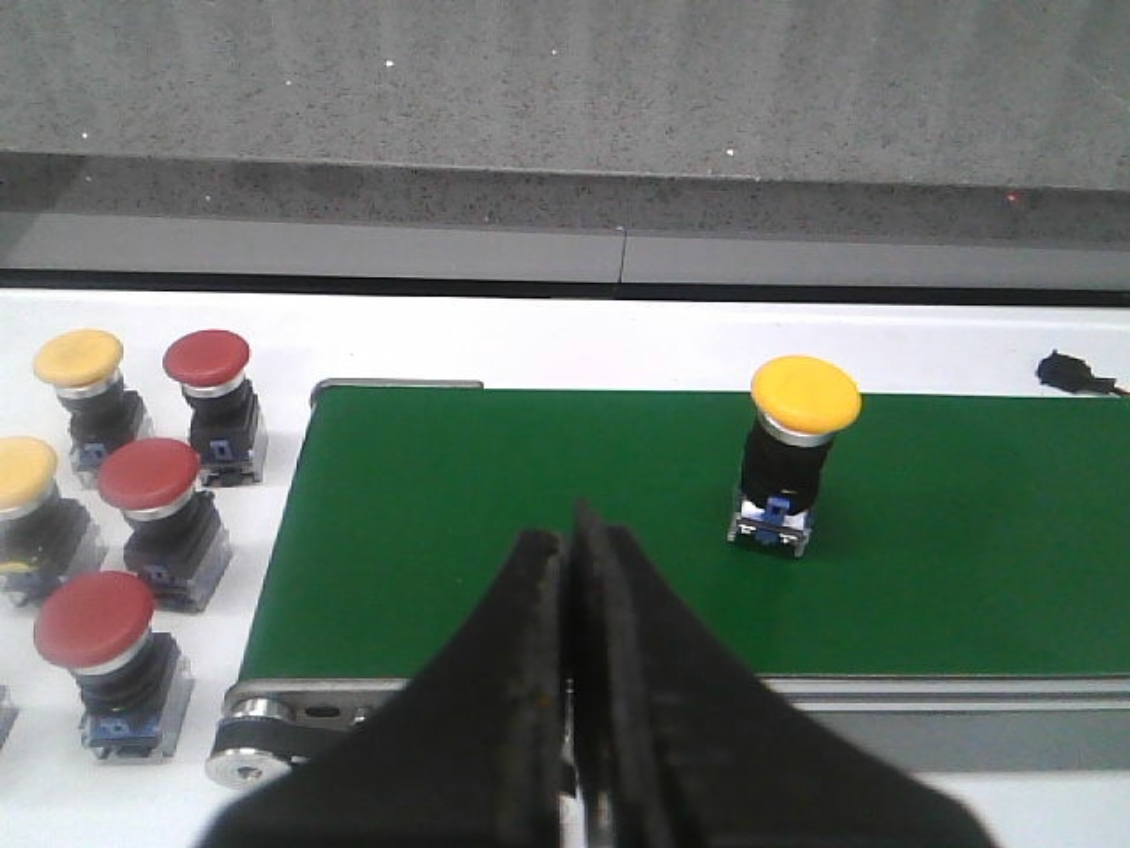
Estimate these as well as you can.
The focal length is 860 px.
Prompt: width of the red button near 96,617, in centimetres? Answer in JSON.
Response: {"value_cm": 3.8}

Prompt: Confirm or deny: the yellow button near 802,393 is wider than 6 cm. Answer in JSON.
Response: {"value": false}

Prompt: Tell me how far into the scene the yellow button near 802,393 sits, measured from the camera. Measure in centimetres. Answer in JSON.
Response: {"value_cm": 30.2}

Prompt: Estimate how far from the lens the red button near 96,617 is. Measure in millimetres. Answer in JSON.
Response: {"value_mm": 304}

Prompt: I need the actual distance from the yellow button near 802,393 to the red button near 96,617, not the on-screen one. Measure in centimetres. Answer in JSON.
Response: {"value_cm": 25.8}

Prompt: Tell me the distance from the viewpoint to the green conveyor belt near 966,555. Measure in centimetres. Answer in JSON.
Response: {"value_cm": 35.0}

